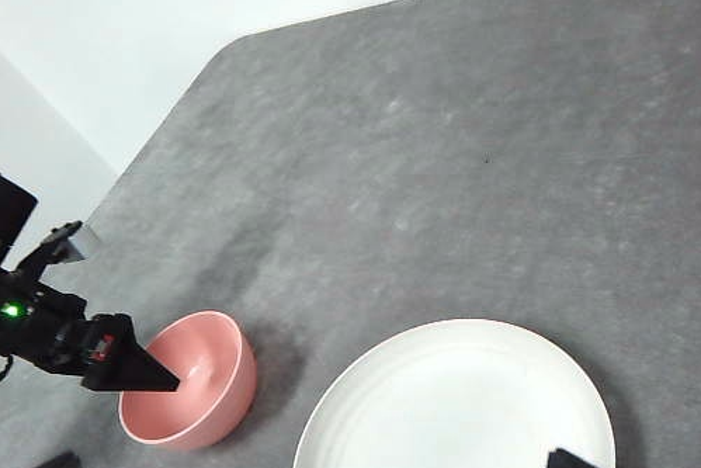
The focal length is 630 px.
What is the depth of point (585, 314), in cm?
41.7
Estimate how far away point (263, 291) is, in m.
0.604
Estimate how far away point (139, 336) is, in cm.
66.2
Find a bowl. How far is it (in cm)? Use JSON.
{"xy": [204, 347], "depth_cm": 55.9}
